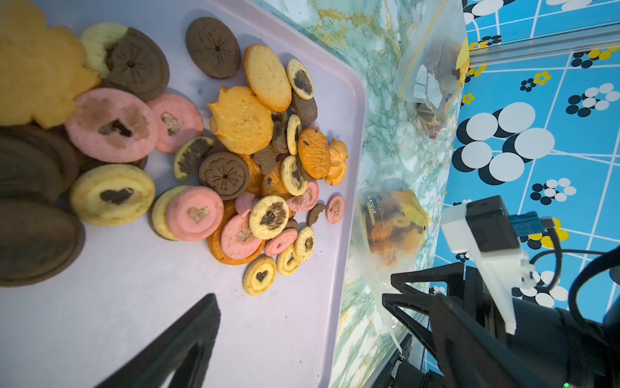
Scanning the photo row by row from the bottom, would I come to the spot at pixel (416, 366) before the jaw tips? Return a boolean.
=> True
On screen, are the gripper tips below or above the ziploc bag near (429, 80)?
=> Below
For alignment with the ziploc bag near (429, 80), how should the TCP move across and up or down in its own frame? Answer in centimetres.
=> right 18.0, then up 6.7
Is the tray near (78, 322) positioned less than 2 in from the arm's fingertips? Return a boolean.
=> False
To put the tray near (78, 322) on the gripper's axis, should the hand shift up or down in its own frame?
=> down
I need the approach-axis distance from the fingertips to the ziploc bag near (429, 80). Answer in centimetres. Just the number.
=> 32.7
